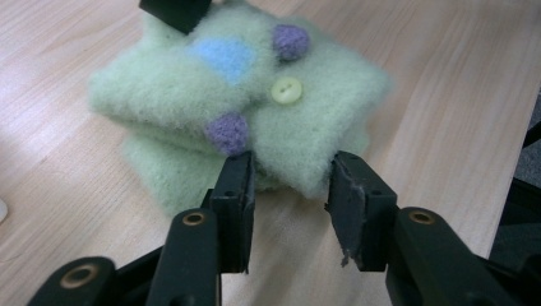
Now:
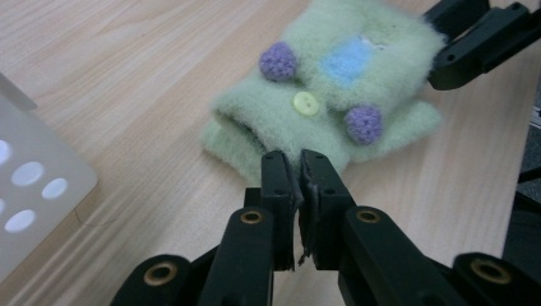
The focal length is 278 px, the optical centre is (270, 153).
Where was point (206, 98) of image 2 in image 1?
hidden
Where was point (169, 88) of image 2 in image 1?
hidden
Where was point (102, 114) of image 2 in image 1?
[30, 137]
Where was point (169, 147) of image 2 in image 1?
[91, 169]
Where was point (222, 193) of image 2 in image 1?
[138, 220]
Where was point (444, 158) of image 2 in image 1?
[413, 166]
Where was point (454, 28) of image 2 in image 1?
moved
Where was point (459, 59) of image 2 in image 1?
moved
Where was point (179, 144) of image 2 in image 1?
[101, 166]
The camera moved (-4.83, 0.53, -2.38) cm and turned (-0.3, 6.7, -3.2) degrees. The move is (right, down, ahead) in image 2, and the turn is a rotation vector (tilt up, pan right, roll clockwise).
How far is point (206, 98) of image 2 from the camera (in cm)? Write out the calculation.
In image 1: hidden, so can't triangulate
Depth by eye ≈ 16.1 cm
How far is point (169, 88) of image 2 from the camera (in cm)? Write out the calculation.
In image 1: hidden, so can't triangulate
Depth by eye ≈ 16.3 cm
